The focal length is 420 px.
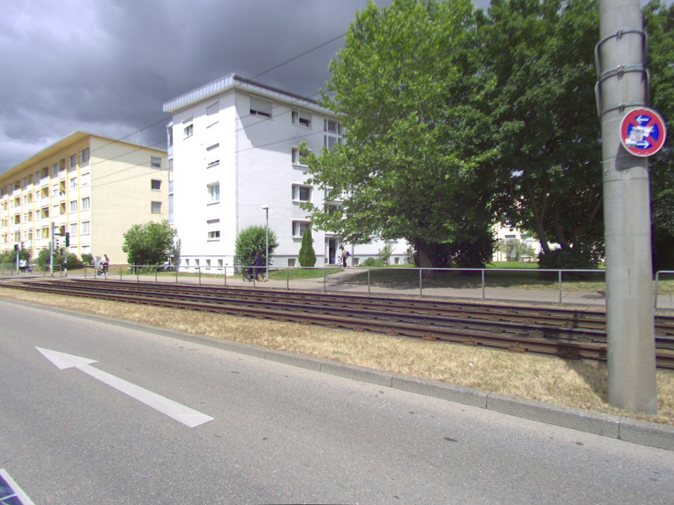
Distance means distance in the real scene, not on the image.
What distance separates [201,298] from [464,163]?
10355 millimetres

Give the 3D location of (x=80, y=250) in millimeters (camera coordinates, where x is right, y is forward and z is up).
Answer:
(-28956, 45588, 204)

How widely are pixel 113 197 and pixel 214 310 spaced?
4147 centimetres

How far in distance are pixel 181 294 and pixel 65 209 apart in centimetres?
4111

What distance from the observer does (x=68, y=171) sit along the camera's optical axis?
1882 inches

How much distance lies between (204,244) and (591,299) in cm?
2495

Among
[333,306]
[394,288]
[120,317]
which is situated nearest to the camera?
[120,317]

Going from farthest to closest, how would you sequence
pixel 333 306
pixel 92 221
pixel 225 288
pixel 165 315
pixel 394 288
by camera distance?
pixel 92 221 → pixel 225 288 → pixel 394 288 → pixel 333 306 → pixel 165 315

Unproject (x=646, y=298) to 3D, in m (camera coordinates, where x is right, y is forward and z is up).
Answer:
(8.74, 12.57, -1.28)

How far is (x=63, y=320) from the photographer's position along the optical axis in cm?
955

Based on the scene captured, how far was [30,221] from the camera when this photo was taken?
59.0 m

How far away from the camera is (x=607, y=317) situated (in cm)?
1036

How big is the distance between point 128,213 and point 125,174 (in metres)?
4.34

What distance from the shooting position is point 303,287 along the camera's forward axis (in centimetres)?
1887

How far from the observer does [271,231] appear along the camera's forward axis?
99.5ft

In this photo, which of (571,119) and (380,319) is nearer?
(571,119)

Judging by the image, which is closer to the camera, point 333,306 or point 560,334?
point 560,334

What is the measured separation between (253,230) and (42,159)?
43.2 metres

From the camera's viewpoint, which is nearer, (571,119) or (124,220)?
(571,119)

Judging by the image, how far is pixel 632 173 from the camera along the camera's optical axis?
658 inches

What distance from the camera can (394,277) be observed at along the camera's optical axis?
20449 mm

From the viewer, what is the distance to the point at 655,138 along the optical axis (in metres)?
16.5

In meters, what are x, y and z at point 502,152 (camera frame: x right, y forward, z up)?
(5.59, 14.71, 3.30)
